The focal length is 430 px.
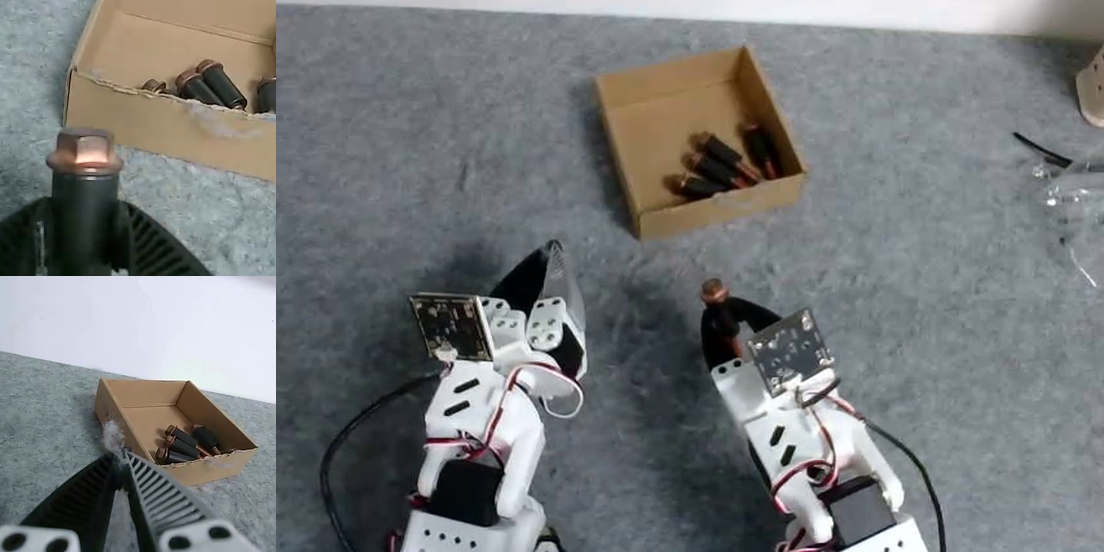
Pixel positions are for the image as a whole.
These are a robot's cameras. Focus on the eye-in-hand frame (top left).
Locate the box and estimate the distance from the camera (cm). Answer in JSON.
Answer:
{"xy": [200, 135], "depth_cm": 24.8}

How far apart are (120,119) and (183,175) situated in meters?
0.051

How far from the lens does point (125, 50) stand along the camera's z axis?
33.2cm

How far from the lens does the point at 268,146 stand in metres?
0.248

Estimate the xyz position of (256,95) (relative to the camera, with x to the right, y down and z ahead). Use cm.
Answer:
(8.6, -3.1, 32.3)

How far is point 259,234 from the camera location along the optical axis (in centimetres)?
24.1

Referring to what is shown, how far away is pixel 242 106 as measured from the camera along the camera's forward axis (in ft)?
0.970

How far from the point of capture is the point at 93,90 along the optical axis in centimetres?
23.4

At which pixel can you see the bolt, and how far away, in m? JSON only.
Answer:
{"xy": [83, 150], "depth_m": 0.108}

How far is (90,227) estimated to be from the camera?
0.371 feet

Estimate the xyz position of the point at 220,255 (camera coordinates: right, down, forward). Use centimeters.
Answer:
(4.2, 6.0, 22.7)

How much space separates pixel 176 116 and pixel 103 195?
0.437ft

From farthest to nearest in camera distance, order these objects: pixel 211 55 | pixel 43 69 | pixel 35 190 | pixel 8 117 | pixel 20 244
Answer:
pixel 211 55 > pixel 43 69 > pixel 8 117 > pixel 35 190 > pixel 20 244

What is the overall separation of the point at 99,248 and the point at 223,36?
29.2 cm

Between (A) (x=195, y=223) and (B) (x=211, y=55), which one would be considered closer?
(A) (x=195, y=223)

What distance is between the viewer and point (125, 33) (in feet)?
1.141

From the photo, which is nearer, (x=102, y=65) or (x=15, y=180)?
(x=15, y=180)

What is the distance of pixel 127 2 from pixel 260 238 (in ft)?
0.714

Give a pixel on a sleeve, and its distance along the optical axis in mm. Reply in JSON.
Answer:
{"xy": [81, 195], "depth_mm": 110}

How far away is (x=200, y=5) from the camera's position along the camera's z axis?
1.163 ft
